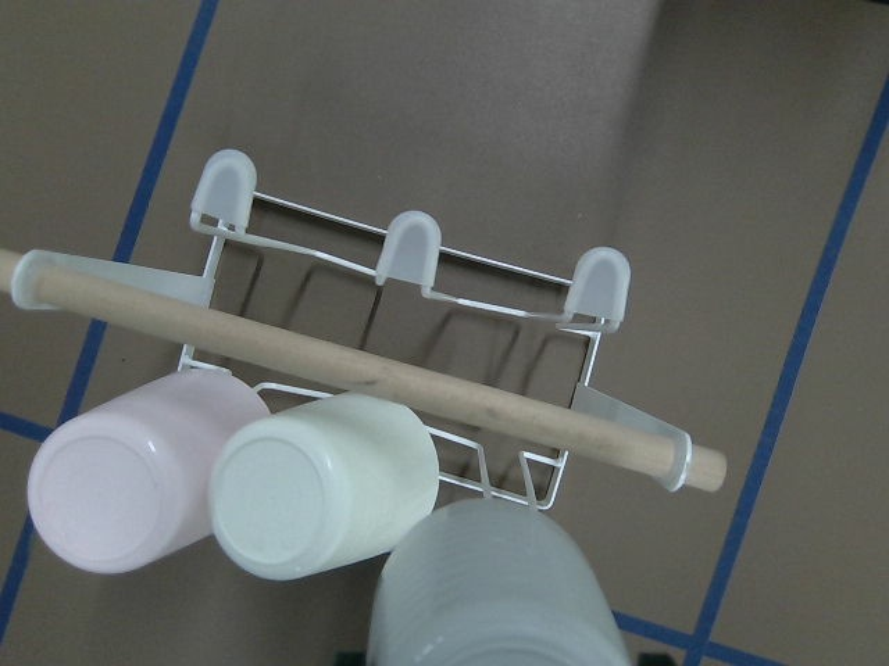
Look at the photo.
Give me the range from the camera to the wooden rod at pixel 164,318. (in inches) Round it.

8 inches.

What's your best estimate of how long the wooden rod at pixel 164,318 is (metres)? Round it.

0.21 metres.

